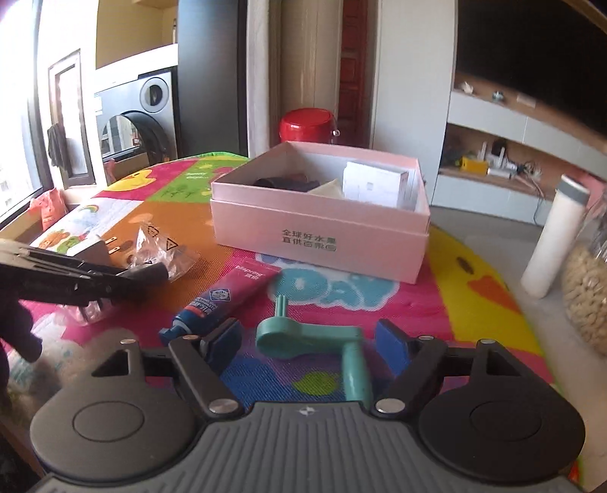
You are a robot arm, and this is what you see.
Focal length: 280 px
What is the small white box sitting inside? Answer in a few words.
The open pink box
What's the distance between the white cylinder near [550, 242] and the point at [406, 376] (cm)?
48.9
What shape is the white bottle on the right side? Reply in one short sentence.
It is a tall, slim cylinder.
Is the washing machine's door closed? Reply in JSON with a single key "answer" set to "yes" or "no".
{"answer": "no"}
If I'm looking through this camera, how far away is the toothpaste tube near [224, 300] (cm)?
19.9
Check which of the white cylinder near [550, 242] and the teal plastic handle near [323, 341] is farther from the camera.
white cylinder
